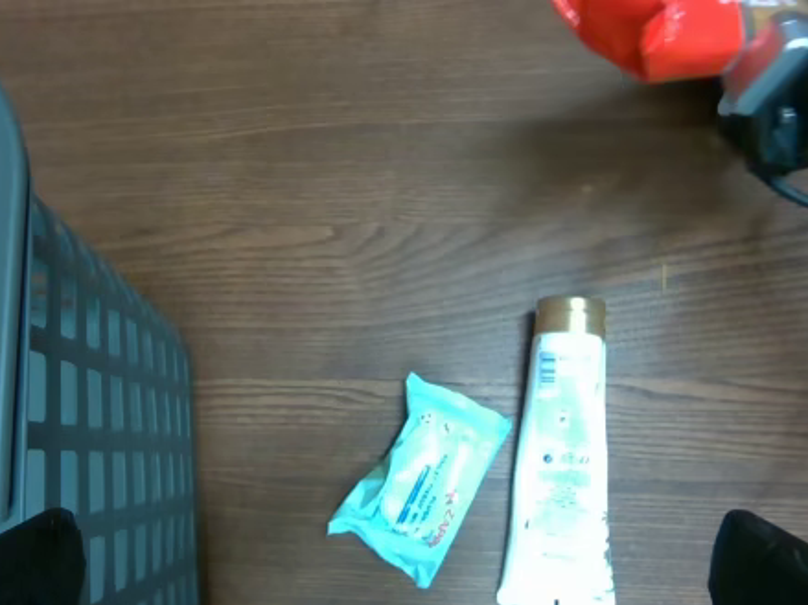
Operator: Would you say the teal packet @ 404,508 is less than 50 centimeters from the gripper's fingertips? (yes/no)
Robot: yes
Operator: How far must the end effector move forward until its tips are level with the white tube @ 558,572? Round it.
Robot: Approx. 21 centimeters.
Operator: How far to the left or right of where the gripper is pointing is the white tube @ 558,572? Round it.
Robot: Just about 11 centimeters right.
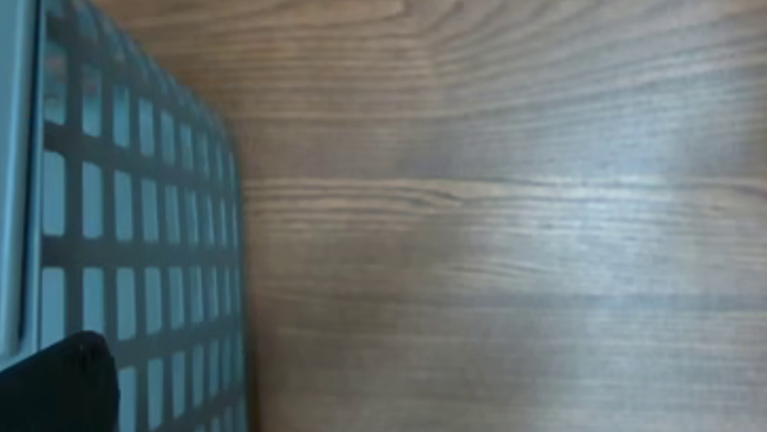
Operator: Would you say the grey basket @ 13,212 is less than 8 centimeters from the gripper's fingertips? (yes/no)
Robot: no
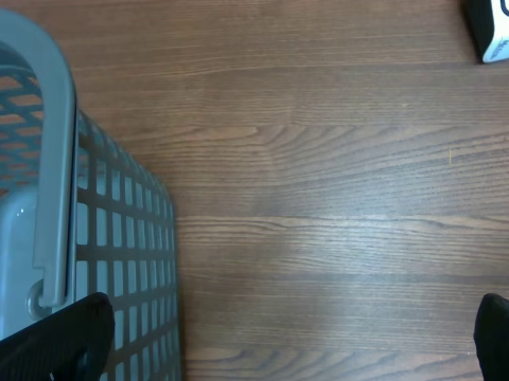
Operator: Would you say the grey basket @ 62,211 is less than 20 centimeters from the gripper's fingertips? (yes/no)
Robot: yes
